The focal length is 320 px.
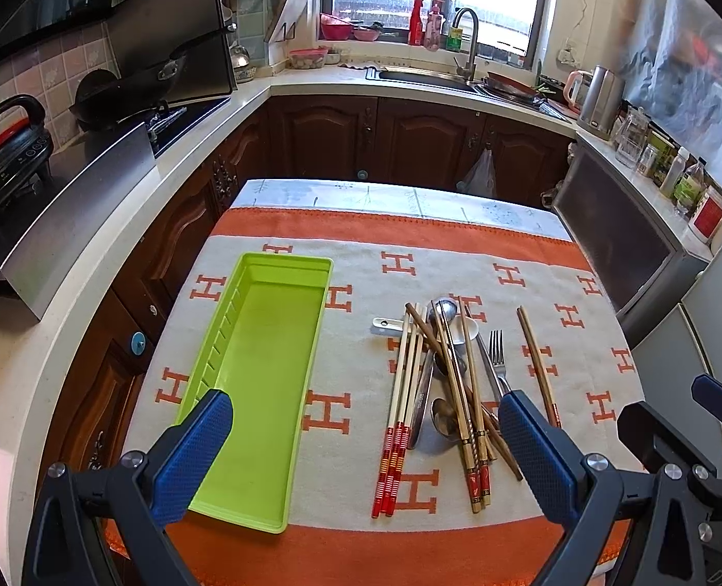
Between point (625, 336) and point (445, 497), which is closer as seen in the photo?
point (445, 497)

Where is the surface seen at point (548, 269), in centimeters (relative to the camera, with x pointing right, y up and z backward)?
(31.5, 4.2, -46.6)

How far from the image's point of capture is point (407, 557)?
0.680 ft

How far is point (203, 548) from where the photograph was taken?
194mm

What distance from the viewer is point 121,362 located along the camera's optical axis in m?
0.365

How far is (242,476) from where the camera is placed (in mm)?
248

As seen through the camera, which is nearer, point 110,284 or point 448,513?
point 448,513

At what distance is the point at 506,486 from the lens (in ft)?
0.824

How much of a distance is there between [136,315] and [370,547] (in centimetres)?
44.7

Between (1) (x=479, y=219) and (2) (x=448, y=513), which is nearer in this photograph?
(2) (x=448, y=513)

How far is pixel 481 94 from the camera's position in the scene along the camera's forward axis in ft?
3.007

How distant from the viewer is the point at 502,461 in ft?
0.886

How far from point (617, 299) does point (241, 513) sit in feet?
3.232

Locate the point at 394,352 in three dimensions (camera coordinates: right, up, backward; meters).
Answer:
(0.038, -0.067, -0.353)

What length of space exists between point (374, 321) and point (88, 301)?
1.158 ft

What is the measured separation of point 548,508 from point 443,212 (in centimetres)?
53.7

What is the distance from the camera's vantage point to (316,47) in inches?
43.29
